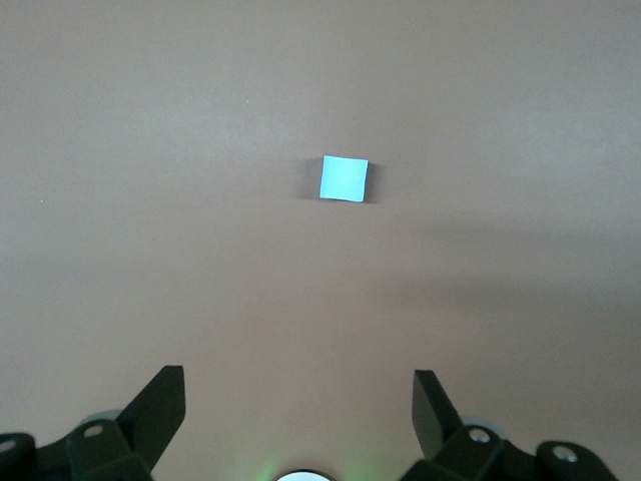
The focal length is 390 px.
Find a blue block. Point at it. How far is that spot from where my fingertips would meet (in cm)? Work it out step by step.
Where the fingertips would meet: pixel (299, 391), depth ~ 16.4 cm
Blue block: pixel (344, 177), depth ~ 54.1 cm
Forward = object depth - fingertip depth = 54.1 - 16.4 = 37.7 cm
Right of the fingertips ~ 3.9 cm
Down from the fingertips ~ -15.5 cm
Distance = sqrt(forward**2 + right**2 + down**2) = sqrt(37.7**2 + 3.9**2 + (-15.5)**2) = 40.9 cm
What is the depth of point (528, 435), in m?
0.636
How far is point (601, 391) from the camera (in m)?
0.615
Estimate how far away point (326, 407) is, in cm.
65.5
